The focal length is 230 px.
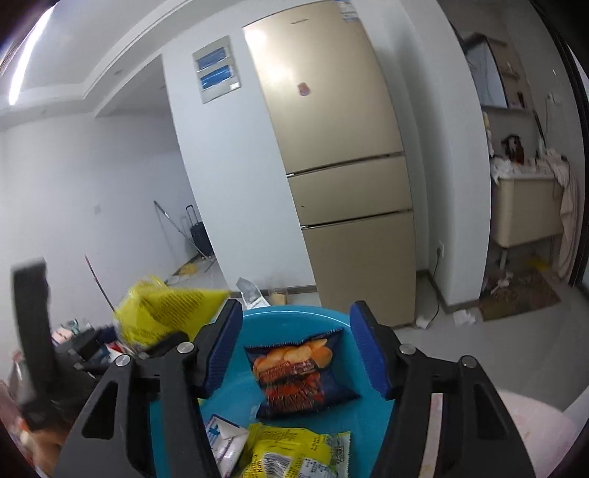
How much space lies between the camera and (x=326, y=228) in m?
1.01

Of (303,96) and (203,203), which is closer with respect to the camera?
(303,96)

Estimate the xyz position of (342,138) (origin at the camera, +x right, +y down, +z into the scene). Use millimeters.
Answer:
(197, -430, 828)

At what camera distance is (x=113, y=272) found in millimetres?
1877

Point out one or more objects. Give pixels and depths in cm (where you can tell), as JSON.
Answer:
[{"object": "dark blue chip bag", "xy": [302, 371], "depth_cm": 23.8}, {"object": "pink patterned tabletop", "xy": [534, 434]}, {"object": "white-blue packet", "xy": [225, 441]}]

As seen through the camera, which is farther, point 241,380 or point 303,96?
point 303,96

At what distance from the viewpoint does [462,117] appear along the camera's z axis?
27.29 inches

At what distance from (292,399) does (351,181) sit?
83.9 cm

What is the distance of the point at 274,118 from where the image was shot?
0.85m

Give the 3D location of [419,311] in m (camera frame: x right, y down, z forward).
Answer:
(0.789, 0.417, 1.223)

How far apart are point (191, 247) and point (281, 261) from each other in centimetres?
201.3

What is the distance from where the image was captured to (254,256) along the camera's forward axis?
69.66 inches

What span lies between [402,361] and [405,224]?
3.170 feet

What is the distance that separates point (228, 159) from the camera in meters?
1.48

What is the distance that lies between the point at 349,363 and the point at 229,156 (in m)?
1.54

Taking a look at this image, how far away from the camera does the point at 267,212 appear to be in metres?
1.59

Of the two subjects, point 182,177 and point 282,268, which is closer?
point 282,268

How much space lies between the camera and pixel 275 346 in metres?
0.27
